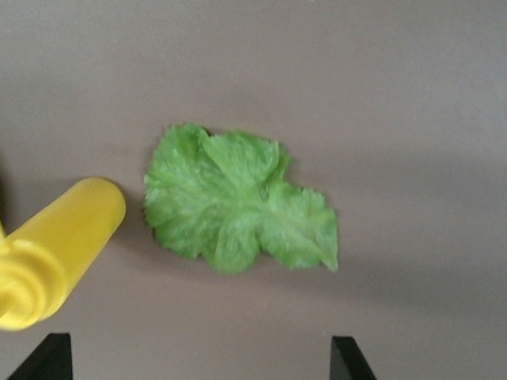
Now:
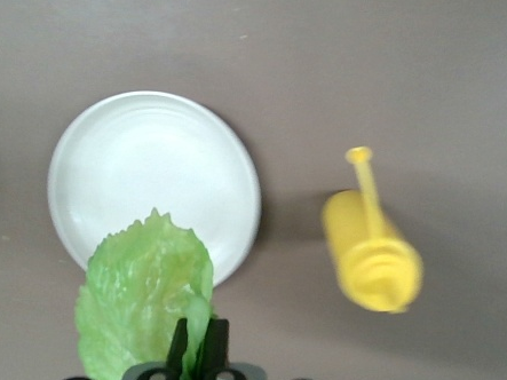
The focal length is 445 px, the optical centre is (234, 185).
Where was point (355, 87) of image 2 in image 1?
[87, 56]
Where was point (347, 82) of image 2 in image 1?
[77, 51]
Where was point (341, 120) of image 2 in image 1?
[77, 96]
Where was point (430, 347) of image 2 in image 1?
[208, 346]
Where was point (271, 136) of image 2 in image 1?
[1, 116]
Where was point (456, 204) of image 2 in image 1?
[214, 189]
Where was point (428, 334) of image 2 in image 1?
[203, 333]
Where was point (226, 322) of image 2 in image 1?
on the gripper
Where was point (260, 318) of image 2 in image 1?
hidden
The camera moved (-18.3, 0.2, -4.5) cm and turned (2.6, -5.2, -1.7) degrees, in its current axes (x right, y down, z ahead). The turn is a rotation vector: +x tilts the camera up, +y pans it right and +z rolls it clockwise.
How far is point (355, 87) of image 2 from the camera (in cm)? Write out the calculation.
Match in image 1: (87, 56)
Lens distortion: small
Without the rotation = (87, 56) rotated by (-2.6, 5.2, 1.7) degrees = (135, 77)
Shift in x = 135 - 355 = -220 px
Pixels from centre = 135 - 234 = -99 px
Depth = (focal length * move right - pixels from centre * move ahead) / shift = (445 * (-18.3) - (-99) * (-4.5)) / (-220) = (-8143.5 - 445.5) / (-220) = -8589 / (-220) = 39.0 cm
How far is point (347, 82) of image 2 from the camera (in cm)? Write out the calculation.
Match in image 1: (77, 51)
Lens distortion: small
Without the rotation = (77, 51) rotated by (-2.6, 5.2, 1.7) degrees = (126, 72)
Shift in x = 126 - 347 = -221 px
Pixels from centre = 126 - 234 = -108 px
Depth = (focal length * move right - pixels from centre * move ahead) / shift = (445 * (-18.3) - (-108) * (-4.5)) / (-221) = (-8143.5 - 486) / (-221) = -8629.5 / (-221) = 39.0 cm
